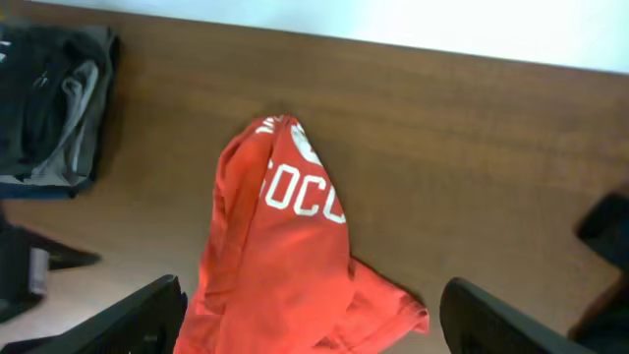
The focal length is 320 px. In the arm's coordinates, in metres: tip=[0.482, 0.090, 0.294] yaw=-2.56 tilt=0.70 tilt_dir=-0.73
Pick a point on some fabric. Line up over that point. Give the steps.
Fabric: at (289, 298)
Spot straight below the gripper: (366, 266)
Offset right in the image ≈ -0.087 m
Offset up in the image ≈ -0.036 m
Image right, in the arm's axes = (cos(yaw), sin(yaw)) = (cos(-2.56), sin(-2.56)) = (-0.836, -0.549)
Image up, in the arm's axes = (-sin(yaw), cos(yaw)) = (0.549, -0.836)
Move = offset right × image right + offset up × image up = -0.087 × (-0.836, -0.549) + (-0.036) × (0.549, -0.836) = (0.053, 0.078) m
New position = tip + move = (0.482, 0.090) + (0.053, 0.078) = (0.535, 0.168) m
Distance to move = √(0.053² + 0.078²) = 0.094 m
Lined up to begin with (within 0.02 m)? 0.094 ≥ 0.02, so no
